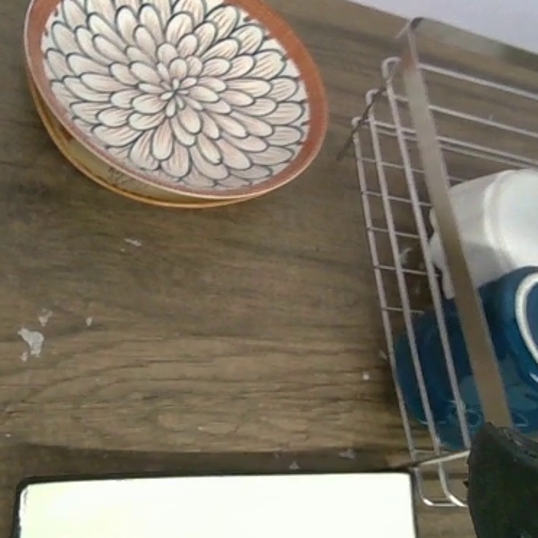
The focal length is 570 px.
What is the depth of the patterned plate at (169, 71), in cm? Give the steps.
Real size ≈ 20.3 cm
Edges: (31, 3), (319, 147)
Apparent size = sqrt((319 - 31)^2 + (147 - 3)^2) = 322 px
Depth = focal length * real size / apparent size = 570 * 20.3 / 322 = 35.9 cm
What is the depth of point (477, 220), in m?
0.37
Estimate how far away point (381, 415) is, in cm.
36.0
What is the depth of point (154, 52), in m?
0.40
